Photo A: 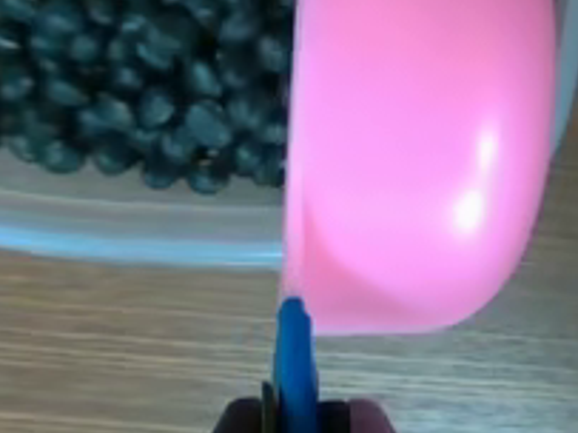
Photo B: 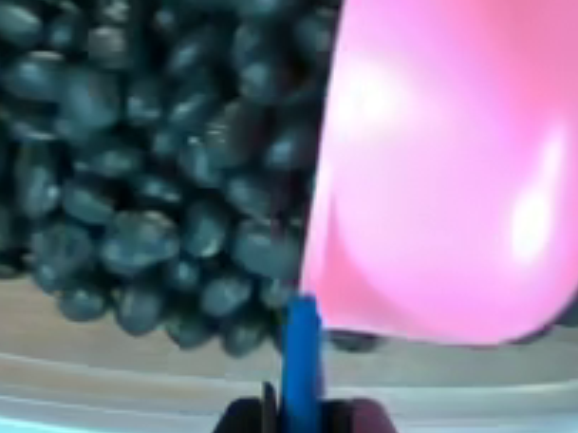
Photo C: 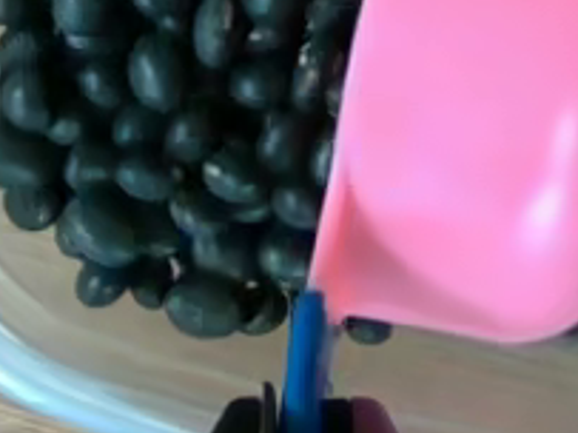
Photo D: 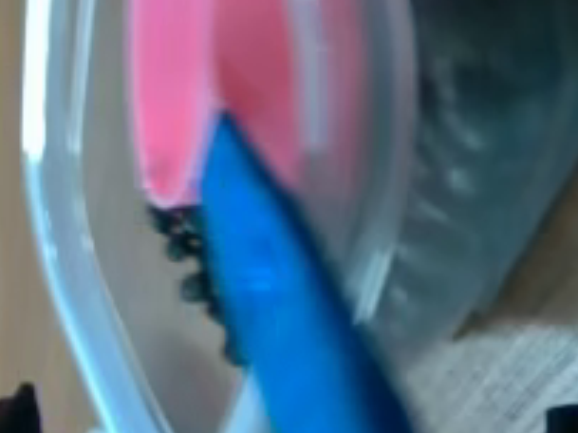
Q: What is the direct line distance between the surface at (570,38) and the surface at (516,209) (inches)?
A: ~1.5 inches
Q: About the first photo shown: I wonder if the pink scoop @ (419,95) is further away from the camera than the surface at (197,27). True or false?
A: False.
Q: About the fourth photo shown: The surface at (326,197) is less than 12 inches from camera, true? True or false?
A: True.
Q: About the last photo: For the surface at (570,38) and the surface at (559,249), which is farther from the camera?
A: The surface at (559,249) is farther.
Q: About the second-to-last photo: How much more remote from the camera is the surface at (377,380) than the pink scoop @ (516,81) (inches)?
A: The gap is 3.7 inches.
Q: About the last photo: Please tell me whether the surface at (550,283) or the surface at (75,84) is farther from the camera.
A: Farther: the surface at (75,84)
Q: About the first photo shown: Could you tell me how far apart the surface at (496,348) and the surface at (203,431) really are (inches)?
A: The distance is about 3.9 inches.
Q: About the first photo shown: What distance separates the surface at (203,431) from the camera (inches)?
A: Maybe 11.4 inches.
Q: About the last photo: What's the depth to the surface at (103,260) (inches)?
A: That's 9.7 inches.
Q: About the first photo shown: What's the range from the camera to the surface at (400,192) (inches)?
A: Estimated at 4.4 inches.
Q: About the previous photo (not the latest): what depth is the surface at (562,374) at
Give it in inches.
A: Close to 7.6 inches.
